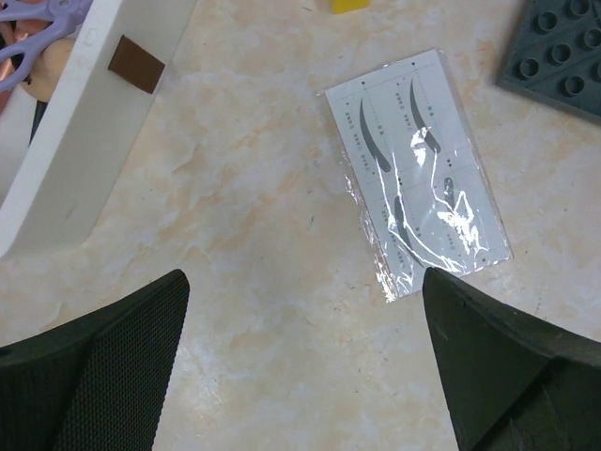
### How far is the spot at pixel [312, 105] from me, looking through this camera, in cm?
27.8 cm.

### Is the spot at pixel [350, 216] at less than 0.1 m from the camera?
No.

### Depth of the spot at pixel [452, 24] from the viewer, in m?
0.273 m.

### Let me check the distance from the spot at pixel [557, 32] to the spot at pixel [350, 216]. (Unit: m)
0.184 m.

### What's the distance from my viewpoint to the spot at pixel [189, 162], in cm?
28.2 cm.

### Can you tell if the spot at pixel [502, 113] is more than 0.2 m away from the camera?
Yes.

